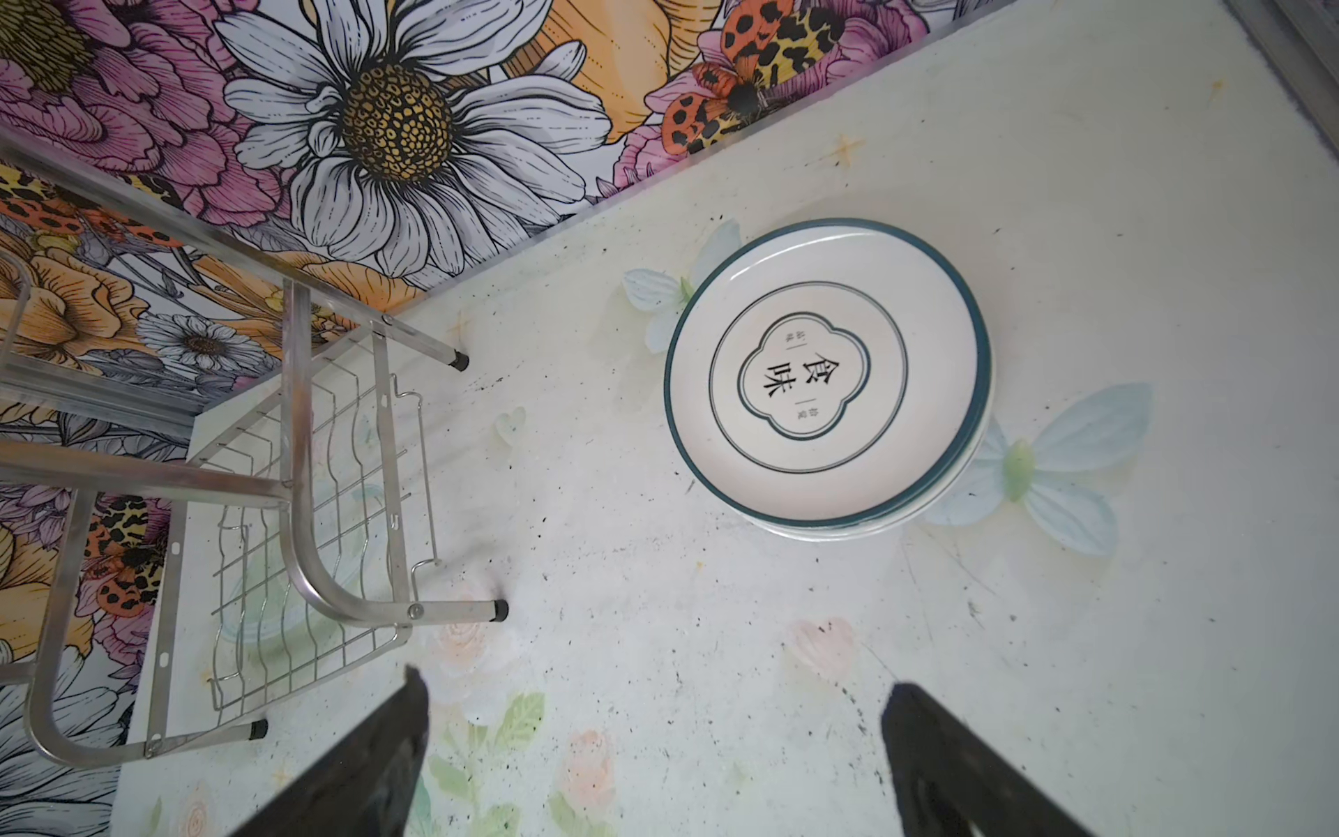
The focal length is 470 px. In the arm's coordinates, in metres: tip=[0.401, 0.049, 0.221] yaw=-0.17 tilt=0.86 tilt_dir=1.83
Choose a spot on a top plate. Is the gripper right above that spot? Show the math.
Top plate: at (830, 361)
Spot straight below the gripper: (807, 634)
Error right in the picture ≈ 0.032 m
Error up in the picture ≈ 0.148 m
Picture right, in the arm's axes = (cos(yaw), sin(yaw)) = (cos(-0.17), sin(-0.17)) = (0.986, -0.169)
Picture up, in the arm's axes = (-sin(yaw), cos(yaw)) = (0.169, 0.986)
Move = error right × picture right + error up × picture up = 0.032 × (0.986, -0.169) + 0.148 × (0.169, 0.986) = (0.057, 0.141) m
Target = tip + move = (0.401, 0.049) + (0.057, 0.141) = (0.458, 0.190) m
Length of the move = √(0.057² + 0.141²) = 0.152 m
Lined up (within 0.02 m)? 0.152 ≥ 0.02, so no
